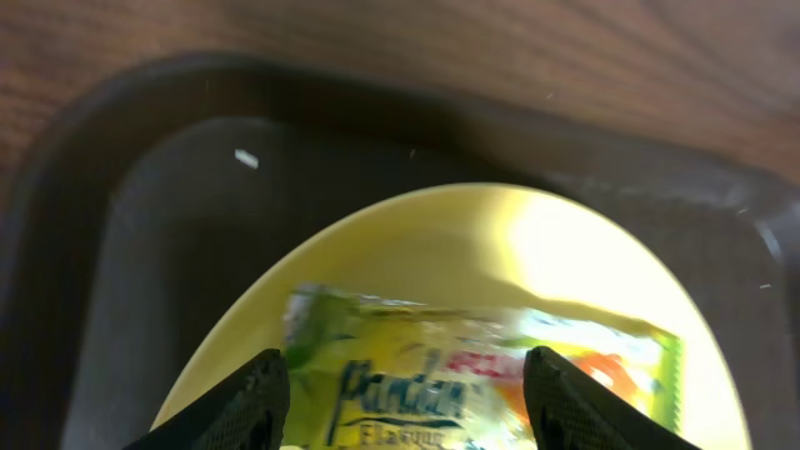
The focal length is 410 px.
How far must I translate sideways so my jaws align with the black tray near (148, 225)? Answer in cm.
6.9 to the left
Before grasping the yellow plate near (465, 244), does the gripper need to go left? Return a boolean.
False
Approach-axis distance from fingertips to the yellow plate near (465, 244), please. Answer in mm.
38
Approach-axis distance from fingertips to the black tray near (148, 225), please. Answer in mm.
28
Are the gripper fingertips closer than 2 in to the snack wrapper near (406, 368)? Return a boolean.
True
